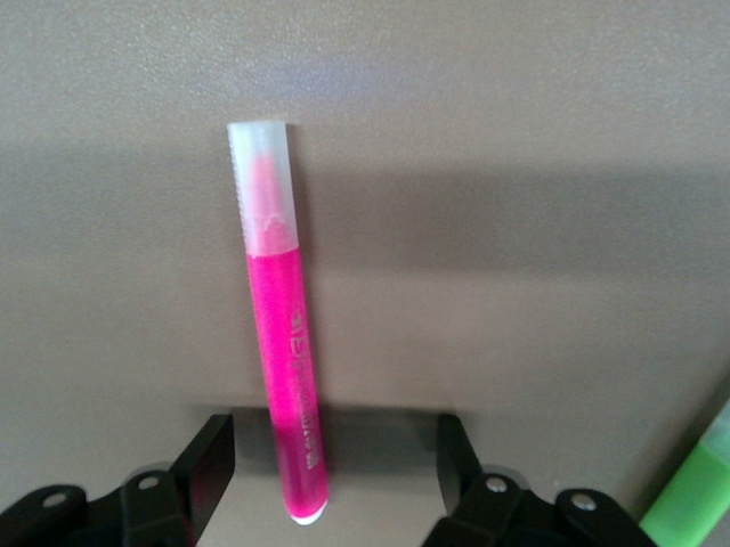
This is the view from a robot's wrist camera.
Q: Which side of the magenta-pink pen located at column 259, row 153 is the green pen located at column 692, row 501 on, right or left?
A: Right.
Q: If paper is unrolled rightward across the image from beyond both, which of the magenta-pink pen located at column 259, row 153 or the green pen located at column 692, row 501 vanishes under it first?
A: The magenta-pink pen.
